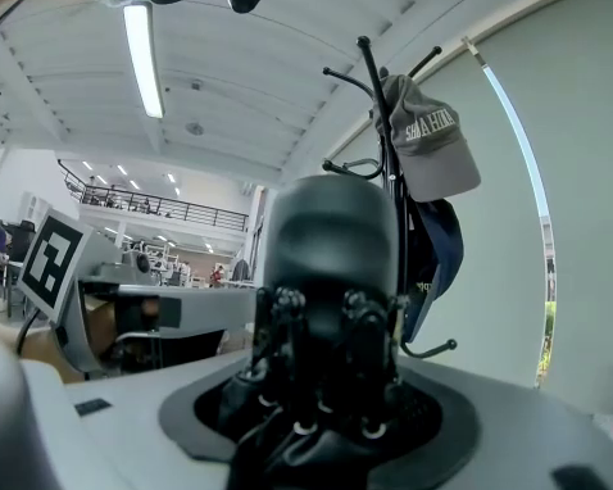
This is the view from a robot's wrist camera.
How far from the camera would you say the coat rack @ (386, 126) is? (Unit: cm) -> 30.7 centimetres
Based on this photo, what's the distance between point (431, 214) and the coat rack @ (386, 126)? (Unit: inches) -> 7.1 inches
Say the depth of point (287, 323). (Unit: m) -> 0.080 metres
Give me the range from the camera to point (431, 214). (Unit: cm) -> 27.5 centimetres
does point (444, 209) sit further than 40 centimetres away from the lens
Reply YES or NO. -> NO
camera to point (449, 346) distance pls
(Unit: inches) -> 10.6 inches
